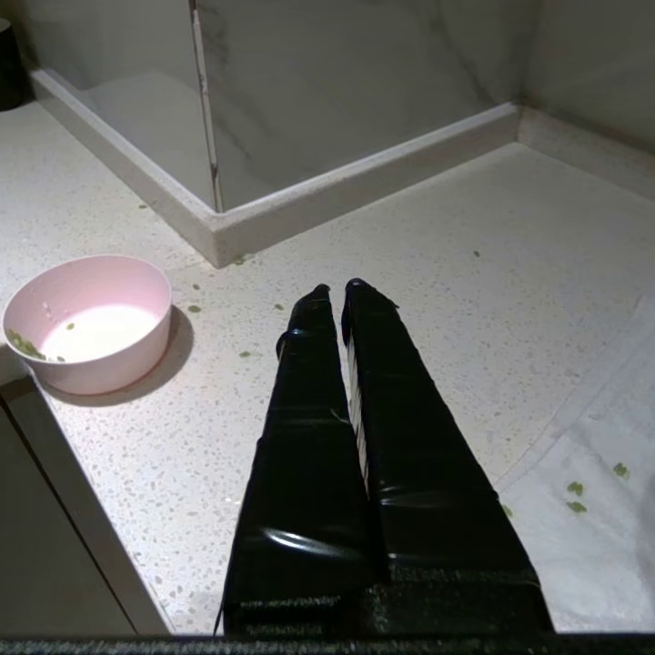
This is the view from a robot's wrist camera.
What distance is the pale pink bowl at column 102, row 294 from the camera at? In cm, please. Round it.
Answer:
It's roughly 48 centimetres from the lens.
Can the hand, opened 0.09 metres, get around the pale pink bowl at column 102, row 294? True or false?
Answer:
False
